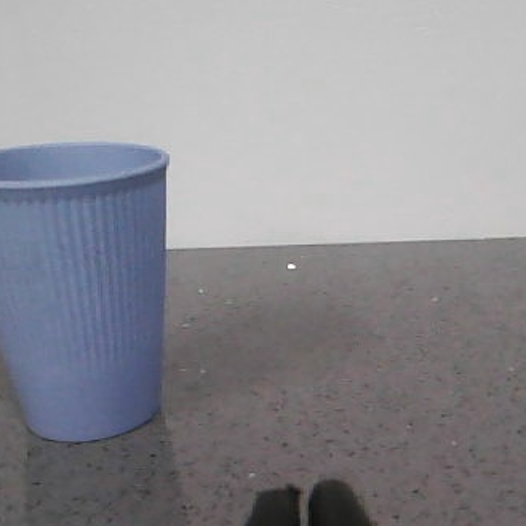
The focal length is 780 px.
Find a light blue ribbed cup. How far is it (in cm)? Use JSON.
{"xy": [61, 219], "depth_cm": 26.9}
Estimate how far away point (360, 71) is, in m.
0.530
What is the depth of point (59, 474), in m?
0.296
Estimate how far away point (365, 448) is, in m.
0.310
